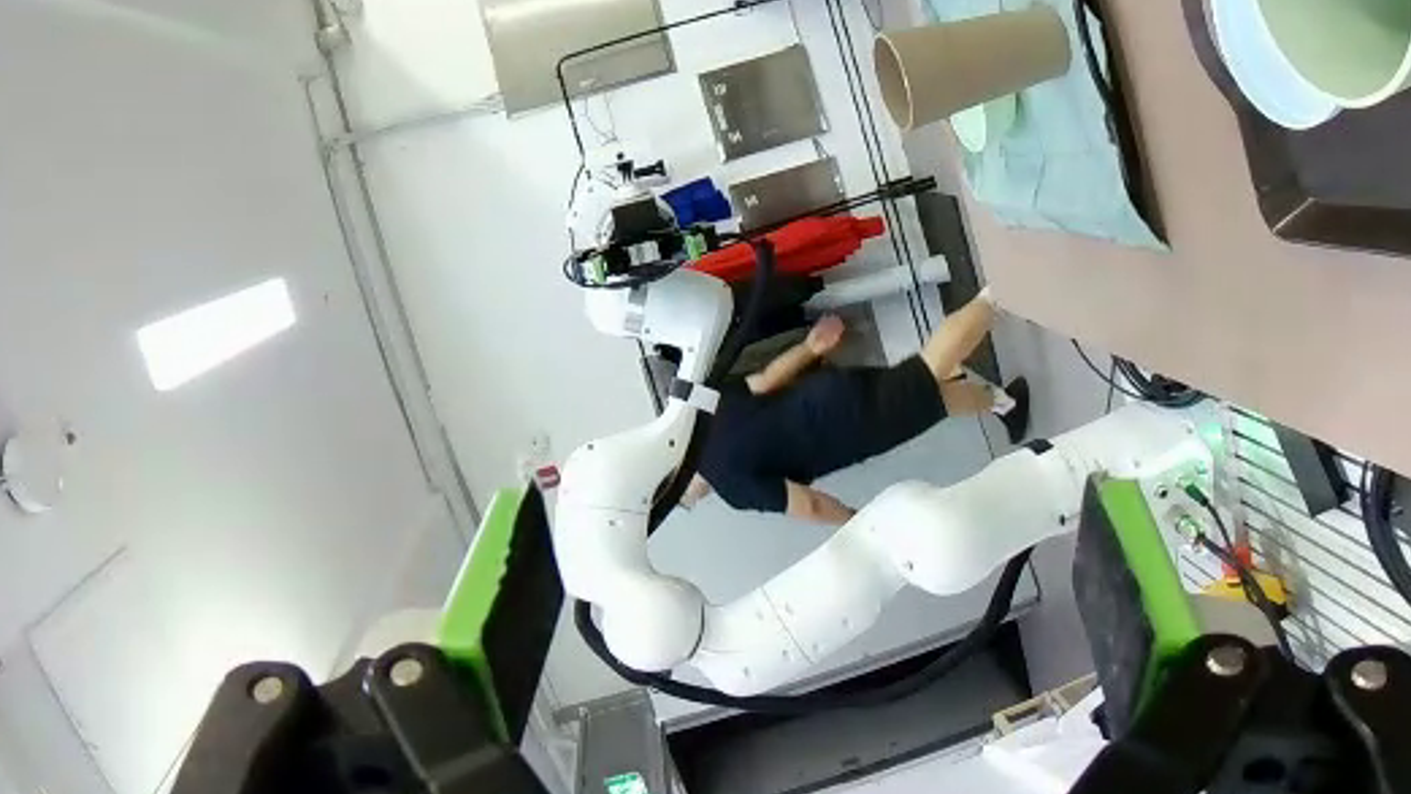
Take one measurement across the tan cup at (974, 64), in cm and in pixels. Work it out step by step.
Actual size ~ 6.8 cm
Edges: (964, 22), (984, 101)
Size in pixels = sqrt((984 - 964)**2 + (101 - 22)**2) = 81 px
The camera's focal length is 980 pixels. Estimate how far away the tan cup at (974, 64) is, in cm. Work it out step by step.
Distance from the camera = focal length * actual size / size in pixels = 980 * 6.8 / 81 = 82.3 cm
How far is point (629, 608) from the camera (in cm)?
118.4
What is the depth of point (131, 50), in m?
2.497
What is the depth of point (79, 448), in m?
1.827
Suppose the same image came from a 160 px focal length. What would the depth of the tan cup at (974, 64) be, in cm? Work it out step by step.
Distance from the camera = focal length * actual size / size in pixels = 160 * 6.8 / 81 = 13.4 cm
